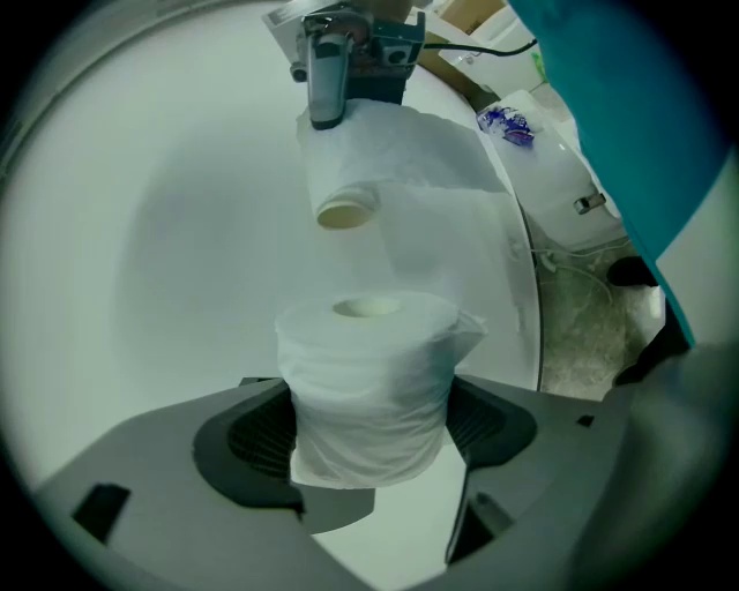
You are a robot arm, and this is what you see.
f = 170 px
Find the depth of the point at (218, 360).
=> Approximately 157 millimetres
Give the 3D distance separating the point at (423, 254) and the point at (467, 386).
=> Approximately 249 millimetres
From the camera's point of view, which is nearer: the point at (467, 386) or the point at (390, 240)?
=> The point at (467, 386)
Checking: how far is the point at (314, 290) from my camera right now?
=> Approximately 223 millimetres
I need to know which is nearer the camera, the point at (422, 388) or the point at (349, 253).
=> The point at (422, 388)
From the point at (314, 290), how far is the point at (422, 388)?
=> Approximately 192 millimetres
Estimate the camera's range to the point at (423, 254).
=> Approximately 283 millimetres
